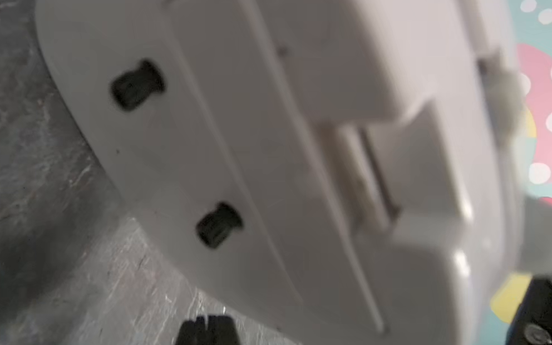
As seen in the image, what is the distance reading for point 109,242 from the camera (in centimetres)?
10.9

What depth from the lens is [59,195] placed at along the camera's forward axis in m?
0.088

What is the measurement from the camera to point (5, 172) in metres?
0.072

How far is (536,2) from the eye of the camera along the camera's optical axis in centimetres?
59.3

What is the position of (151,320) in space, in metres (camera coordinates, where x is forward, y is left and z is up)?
(0.132, 0.045, -0.049)

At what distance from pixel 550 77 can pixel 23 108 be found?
2.345 feet

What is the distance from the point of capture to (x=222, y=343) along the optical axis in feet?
0.283

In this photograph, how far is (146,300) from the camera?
128mm

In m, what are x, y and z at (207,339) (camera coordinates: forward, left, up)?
(0.087, 0.016, -0.035)

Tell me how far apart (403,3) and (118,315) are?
0.108 m

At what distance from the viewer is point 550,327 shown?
0.563 ft

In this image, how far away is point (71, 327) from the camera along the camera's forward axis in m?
0.091

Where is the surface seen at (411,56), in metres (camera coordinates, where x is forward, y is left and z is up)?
(0.055, -0.018, 0.015)

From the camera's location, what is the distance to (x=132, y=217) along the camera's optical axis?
121 mm
